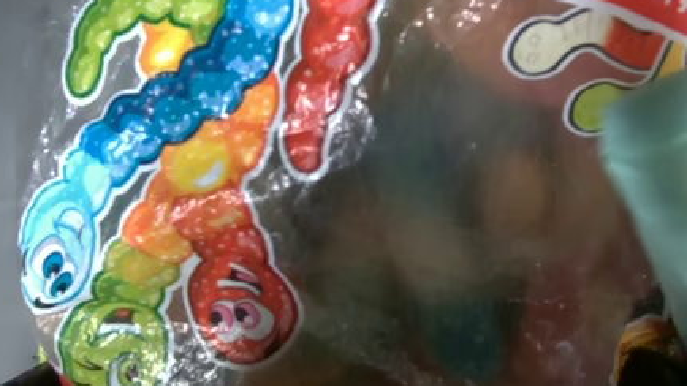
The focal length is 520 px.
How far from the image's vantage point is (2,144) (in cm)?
9.8

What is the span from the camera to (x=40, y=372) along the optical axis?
0.082 m

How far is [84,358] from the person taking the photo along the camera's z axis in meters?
0.076

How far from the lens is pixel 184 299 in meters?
0.077
